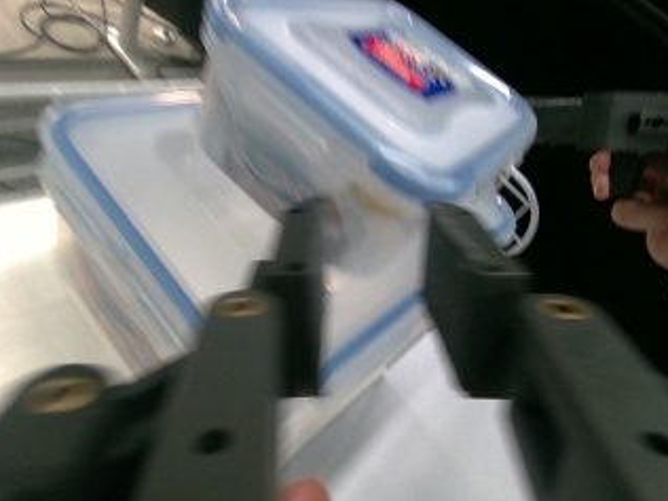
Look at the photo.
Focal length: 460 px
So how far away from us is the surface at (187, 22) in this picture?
around 81 in
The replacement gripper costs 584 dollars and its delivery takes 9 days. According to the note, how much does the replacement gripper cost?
The replacement gripper costs 584 dollars.
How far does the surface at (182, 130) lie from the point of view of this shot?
around 7 in
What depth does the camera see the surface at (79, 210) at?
around 5 in
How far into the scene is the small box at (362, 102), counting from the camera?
around 5 in
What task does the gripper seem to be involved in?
Handling or stacking containers
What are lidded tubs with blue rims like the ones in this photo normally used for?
Storing food
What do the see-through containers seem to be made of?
They seem to be made of clear plastic.
